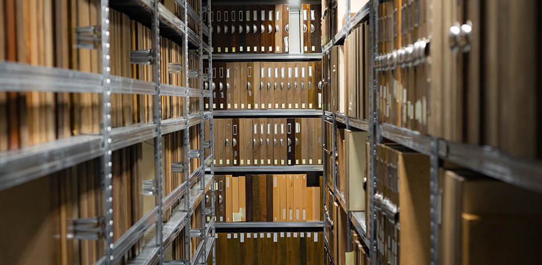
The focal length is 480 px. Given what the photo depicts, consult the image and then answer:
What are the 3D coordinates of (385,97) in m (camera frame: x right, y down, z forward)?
(0.38, -0.11, 1.57)

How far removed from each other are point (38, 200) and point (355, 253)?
1.48m

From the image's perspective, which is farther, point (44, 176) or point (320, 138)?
point (320, 138)

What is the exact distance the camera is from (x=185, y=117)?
8.15 ft

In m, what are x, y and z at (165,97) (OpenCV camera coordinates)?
(-0.48, -0.16, 2.19)

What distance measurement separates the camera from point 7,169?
2.53 feet

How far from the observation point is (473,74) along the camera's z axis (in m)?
0.83

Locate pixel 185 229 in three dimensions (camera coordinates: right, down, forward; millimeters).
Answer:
(-439, 498, 2459)

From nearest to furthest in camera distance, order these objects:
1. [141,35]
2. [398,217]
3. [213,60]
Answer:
[398,217] → [141,35] → [213,60]

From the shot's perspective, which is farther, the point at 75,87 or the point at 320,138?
the point at 320,138

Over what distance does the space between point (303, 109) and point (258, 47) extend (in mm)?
636

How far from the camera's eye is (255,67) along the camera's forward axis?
396cm

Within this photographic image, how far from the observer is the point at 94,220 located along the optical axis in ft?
3.97

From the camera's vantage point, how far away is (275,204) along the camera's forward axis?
13.1ft

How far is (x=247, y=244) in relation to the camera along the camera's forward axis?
399 centimetres

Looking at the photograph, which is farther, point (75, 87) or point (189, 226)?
point (189, 226)

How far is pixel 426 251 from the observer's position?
135cm

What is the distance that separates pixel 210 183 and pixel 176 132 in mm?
1123

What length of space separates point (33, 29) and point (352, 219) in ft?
5.44

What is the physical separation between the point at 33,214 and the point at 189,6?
1.81m

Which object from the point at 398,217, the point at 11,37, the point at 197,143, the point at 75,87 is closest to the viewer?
the point at 11,37

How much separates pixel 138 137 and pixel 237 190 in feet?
8.04

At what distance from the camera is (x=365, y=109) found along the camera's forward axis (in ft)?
6.17
